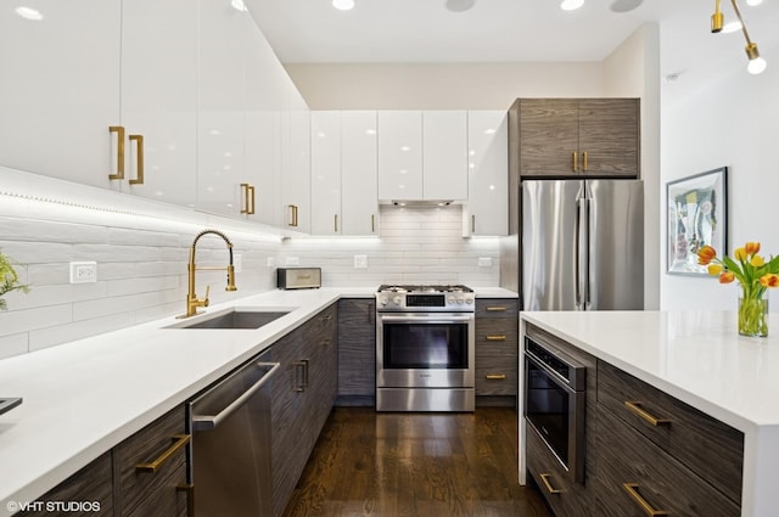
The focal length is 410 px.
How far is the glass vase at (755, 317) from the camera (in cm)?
139.1
